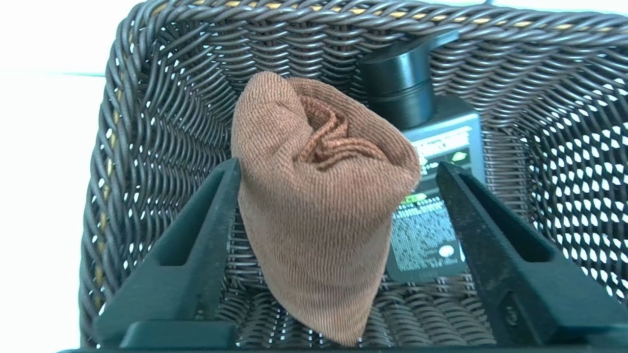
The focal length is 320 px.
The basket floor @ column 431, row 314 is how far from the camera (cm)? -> 20.3 centimetres
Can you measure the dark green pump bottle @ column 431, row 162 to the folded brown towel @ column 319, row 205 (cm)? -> 6.2 centimetres
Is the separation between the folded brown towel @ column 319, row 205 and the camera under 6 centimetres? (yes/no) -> No
